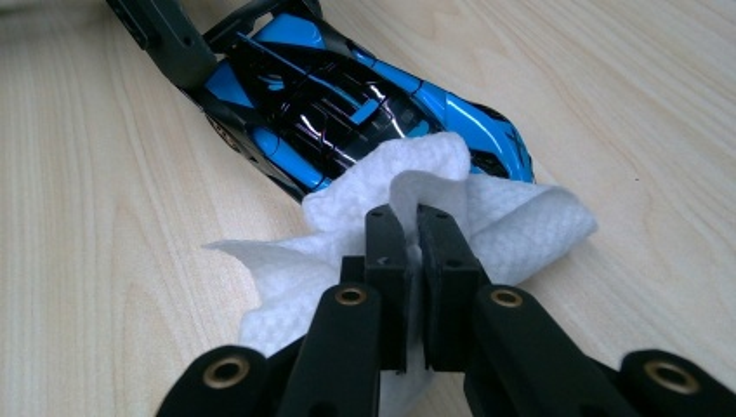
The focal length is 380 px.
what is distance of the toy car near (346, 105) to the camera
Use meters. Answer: 0.138 m.
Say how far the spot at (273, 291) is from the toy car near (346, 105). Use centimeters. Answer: 7.2 cm.
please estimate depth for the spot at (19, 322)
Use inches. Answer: 5.5 in.
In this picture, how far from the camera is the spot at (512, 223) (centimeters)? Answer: 10.7 cm.
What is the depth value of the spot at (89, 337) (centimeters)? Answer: 13.5 cm.
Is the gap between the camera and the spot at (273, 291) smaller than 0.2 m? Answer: Yep.
